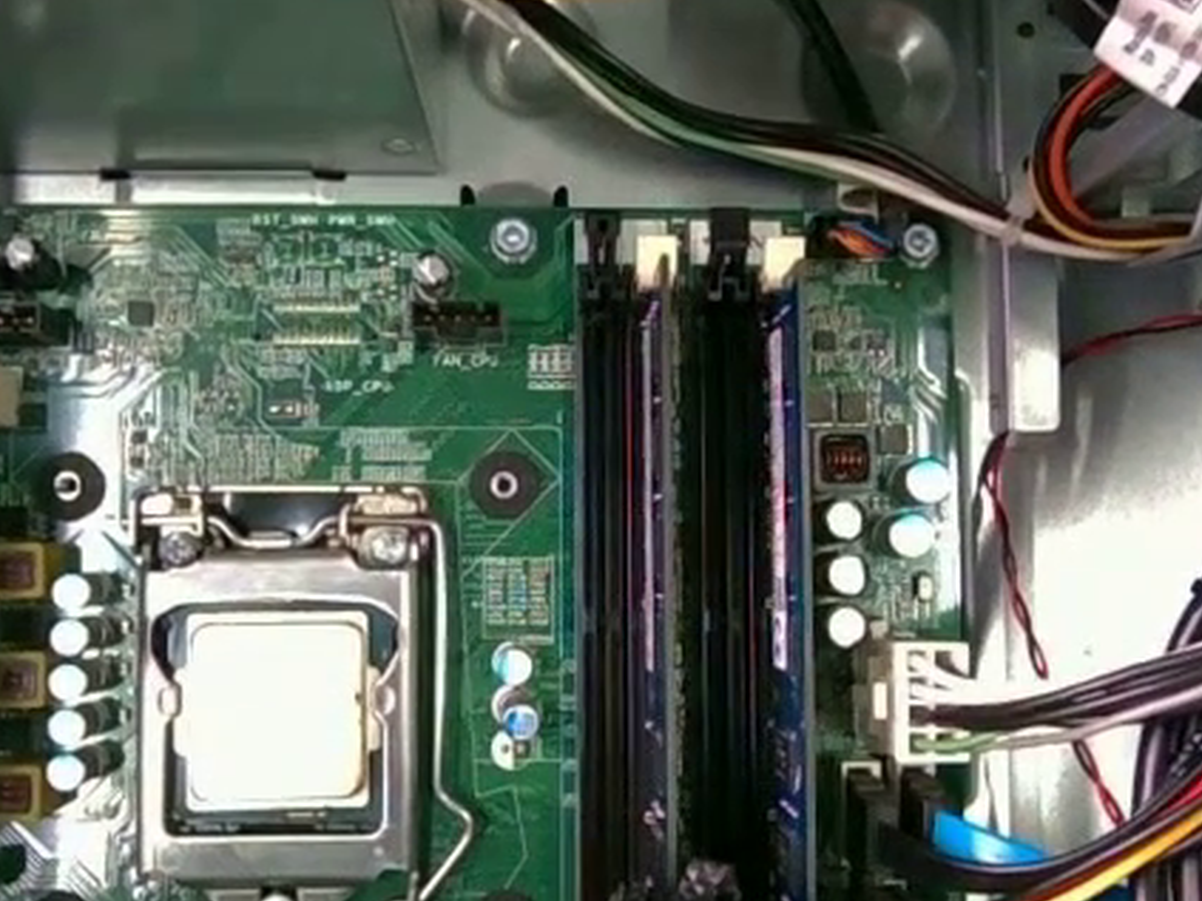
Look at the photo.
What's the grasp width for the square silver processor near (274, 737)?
1.2 inches

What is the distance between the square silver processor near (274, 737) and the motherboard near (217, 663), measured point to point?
0.6 inches

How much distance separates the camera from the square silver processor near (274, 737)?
7.4 inches

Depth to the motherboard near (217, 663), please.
7.4 inches

